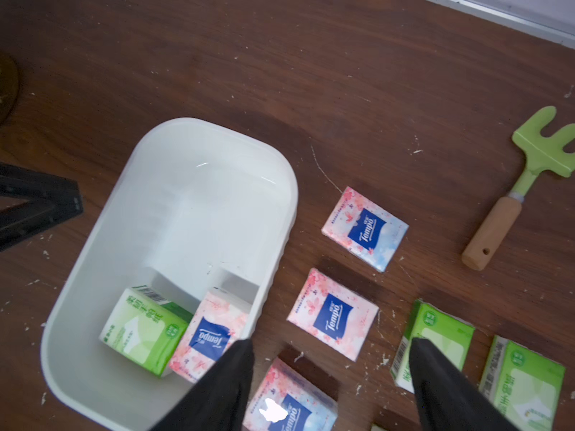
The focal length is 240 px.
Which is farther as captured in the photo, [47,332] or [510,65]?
[510,65]

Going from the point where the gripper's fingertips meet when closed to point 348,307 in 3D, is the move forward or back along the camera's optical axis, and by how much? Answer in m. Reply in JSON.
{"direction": "forward", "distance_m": 0.133}

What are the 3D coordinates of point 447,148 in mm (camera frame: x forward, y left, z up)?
(272, -194, 76)

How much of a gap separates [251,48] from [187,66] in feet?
0.300

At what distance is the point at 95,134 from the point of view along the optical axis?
351mm

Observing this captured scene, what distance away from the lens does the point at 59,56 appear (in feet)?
1.267

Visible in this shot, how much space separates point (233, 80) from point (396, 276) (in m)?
0.312

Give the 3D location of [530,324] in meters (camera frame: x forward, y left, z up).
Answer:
(0.219, -0.249, -0.104)

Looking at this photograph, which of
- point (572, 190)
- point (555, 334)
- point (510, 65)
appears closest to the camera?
point (555, 334)

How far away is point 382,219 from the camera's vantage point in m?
0.239

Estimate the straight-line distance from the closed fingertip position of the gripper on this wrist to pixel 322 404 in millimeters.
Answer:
167

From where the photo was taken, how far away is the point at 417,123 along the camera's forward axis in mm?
285

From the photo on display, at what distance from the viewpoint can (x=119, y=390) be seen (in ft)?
0.749

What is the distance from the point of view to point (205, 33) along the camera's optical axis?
1.187 ft

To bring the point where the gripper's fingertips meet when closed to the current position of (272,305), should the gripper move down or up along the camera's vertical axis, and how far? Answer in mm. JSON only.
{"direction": "down", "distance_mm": 39}

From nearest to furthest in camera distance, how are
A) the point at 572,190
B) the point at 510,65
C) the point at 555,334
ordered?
the point at 555,334 < the point at 572,190 < the point at 510,65

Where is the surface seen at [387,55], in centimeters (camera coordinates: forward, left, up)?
(31.2, -13.5, 20.1)

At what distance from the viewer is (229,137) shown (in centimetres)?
24.7

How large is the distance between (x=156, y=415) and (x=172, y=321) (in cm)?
6.8

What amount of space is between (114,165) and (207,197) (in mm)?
136

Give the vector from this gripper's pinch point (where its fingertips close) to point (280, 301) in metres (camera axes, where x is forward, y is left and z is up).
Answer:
(0.171, 0.023, -0.035)

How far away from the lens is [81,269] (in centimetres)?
24.5

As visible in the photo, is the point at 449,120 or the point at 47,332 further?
the point at 449,120

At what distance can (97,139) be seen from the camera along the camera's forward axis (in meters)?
0.349

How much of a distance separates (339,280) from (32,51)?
52.3cm

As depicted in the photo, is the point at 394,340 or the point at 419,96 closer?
the point at 394,340

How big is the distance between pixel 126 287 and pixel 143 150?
136mm
